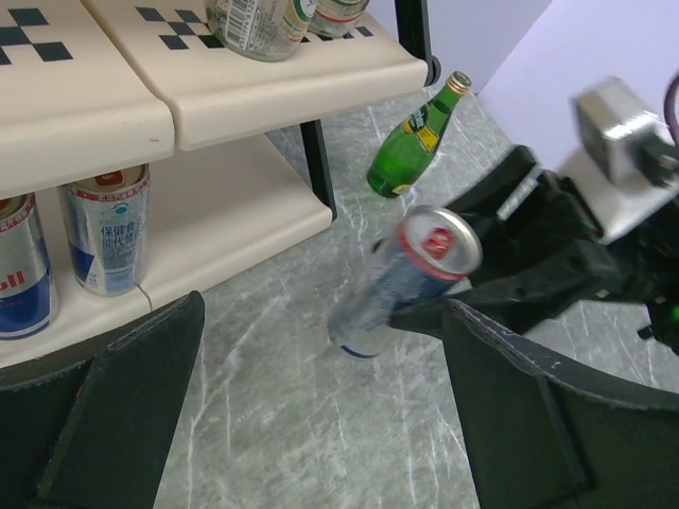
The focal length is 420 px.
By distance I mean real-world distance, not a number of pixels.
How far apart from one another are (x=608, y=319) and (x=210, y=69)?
2.324 ft

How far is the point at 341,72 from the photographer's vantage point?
0.918 feet

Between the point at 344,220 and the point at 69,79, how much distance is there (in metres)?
0.380

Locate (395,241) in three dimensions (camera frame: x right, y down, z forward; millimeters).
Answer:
(34, -10, 249)

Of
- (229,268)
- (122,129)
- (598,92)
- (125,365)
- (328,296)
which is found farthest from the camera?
(328,296)

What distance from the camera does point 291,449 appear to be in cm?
35.9

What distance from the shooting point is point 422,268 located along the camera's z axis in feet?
0.776

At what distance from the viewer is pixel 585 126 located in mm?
223

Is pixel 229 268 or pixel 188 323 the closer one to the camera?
pixel 188 323

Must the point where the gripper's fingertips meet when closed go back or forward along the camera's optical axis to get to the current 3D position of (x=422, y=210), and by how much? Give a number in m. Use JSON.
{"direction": "forward", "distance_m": 0.106}

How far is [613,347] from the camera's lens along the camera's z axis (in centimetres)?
63.7

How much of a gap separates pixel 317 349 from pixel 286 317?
0.148 ft

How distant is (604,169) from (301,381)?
30.0 cm

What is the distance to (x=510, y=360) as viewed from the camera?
0.298ft

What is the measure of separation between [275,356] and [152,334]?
300 millimetres

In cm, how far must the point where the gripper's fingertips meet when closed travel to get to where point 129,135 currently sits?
11.9

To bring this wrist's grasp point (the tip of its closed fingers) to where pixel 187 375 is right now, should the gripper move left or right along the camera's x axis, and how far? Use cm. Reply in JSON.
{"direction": "left", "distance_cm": 4.4}

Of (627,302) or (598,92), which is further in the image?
(627,302)

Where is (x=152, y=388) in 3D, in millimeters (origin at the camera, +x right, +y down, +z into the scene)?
(-50, 35, 110)

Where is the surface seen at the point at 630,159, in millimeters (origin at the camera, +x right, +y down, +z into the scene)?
(147, -49, 206)

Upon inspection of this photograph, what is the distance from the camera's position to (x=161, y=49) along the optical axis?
21.9 centimetres

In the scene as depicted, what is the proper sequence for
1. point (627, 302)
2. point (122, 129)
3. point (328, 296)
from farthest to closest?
point (328, 296), point (627, 302), point (122, 129)

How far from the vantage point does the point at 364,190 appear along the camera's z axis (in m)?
0.588

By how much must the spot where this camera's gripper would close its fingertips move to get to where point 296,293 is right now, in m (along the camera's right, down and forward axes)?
(-0.039, 0.021, 0.298)

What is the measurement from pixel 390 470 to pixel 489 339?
0.334 metres

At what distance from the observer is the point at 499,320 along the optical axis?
0.262 m
